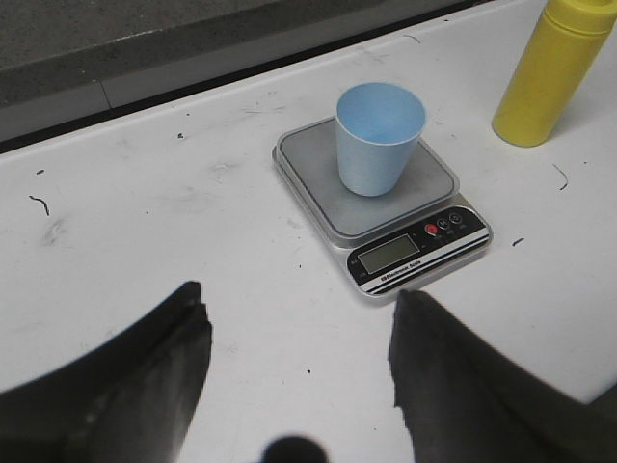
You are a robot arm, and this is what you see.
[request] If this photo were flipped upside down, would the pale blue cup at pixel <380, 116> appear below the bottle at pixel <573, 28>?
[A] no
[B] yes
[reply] A
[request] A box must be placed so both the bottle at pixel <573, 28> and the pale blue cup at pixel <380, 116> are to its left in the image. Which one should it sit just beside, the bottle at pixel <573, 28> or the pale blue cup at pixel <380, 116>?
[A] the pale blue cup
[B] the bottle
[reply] B
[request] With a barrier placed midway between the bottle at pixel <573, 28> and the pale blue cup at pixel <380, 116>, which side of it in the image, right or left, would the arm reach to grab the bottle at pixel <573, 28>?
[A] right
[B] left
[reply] A
